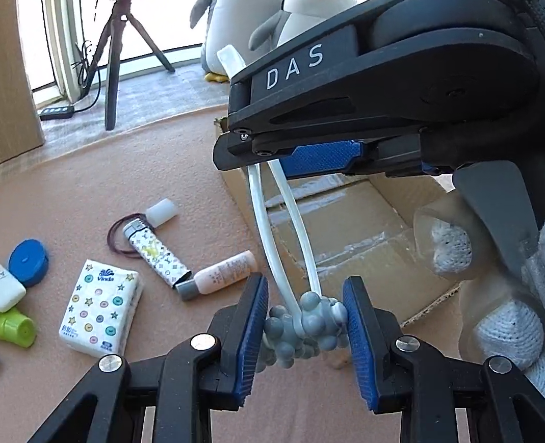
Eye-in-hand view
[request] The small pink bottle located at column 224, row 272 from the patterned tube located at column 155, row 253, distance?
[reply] 6.8 centimetres
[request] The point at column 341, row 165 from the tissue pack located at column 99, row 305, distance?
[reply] 20.3 centimetres
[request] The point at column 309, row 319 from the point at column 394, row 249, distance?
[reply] 21.8 centimetres
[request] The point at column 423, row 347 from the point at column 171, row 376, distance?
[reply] 6.5 centimetres
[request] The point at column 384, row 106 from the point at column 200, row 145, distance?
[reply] 33.7 centimetres
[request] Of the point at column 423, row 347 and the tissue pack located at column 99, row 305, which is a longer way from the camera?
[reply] the tissue pack located at column 99, row 305
